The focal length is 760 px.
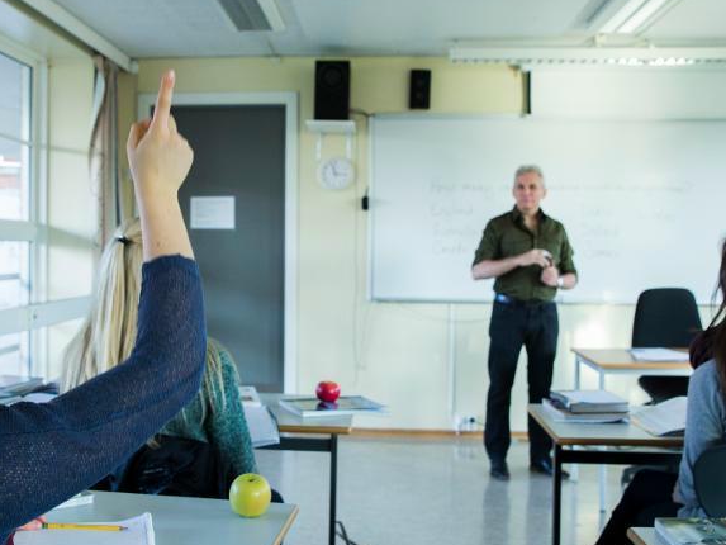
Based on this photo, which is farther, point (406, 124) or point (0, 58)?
point (406, 124)

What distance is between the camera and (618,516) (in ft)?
7.92

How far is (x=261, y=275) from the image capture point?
5198 mm

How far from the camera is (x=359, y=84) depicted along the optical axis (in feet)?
16.7

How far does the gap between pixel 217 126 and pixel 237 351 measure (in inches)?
61.5

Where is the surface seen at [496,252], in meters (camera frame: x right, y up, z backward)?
(0.75, 0.11, -4.40)

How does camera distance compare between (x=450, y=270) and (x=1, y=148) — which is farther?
(x=450, y=270)

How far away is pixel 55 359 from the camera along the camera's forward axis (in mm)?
4676

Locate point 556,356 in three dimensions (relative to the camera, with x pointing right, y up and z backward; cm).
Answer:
(124, -54, -506)

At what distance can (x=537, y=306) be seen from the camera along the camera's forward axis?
4347 millimetres

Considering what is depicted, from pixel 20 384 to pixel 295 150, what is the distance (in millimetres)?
2727

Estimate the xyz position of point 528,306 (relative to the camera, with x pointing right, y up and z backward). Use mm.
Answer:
(917, -186, -4347)

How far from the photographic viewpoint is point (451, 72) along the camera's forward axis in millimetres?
5082

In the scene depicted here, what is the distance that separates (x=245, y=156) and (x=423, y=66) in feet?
4.39

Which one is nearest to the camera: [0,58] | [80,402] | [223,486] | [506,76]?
[80,402]

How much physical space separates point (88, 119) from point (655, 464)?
149 inches

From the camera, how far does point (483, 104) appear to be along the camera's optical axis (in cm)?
508

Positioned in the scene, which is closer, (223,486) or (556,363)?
(223,486)

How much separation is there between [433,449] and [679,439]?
8.30ft

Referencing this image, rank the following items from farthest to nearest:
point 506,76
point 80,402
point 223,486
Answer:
point 506,76 → point 223,486 → point 80,402

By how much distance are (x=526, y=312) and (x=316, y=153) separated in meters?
1.76

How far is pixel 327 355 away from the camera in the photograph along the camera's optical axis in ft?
17.0

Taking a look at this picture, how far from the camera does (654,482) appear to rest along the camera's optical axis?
2.37 m
